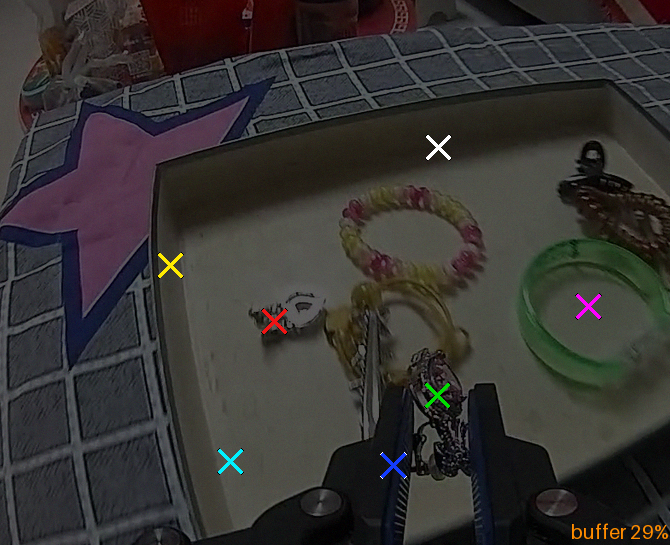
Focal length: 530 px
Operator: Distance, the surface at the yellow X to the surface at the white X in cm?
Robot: 16.7 cm
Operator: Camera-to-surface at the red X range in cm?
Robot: 23.5 cm
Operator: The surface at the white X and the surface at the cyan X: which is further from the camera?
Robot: The surface at the white X
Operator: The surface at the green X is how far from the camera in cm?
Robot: 12.4 cm
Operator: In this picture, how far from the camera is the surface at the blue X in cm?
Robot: 8.8 cm
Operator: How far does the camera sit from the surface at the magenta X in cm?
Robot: 22.8 cm
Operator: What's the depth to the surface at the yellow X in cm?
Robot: 25.1 cm
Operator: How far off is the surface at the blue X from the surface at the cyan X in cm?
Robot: 13.2 cm
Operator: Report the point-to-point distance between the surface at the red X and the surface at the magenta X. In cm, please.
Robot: 14.7 cm
